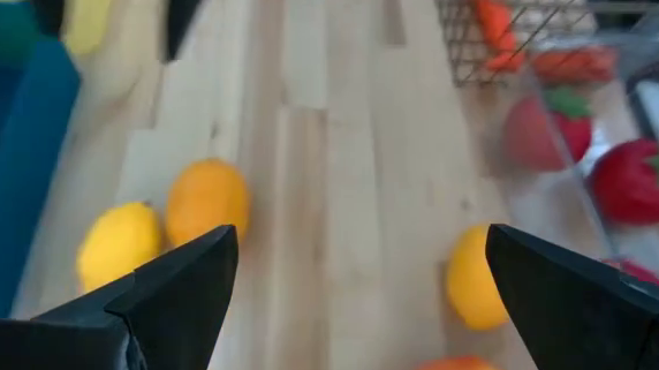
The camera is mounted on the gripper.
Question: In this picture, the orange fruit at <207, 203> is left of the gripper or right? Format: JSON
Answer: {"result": "left"}

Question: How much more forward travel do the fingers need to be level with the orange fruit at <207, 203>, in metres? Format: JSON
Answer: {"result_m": 0.139}

